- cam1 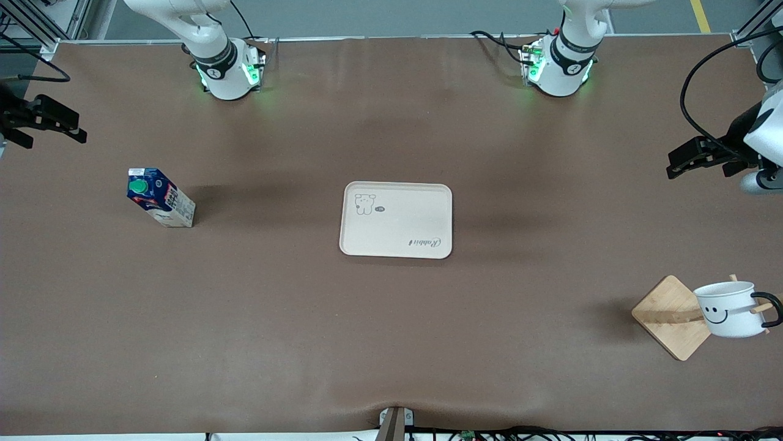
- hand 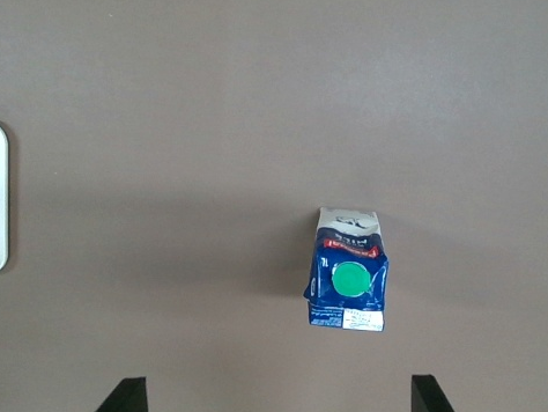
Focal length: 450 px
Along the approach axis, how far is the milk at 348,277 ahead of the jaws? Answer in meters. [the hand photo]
0.246 metres.

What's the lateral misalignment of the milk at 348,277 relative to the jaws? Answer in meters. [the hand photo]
Right by 0.049 metres.

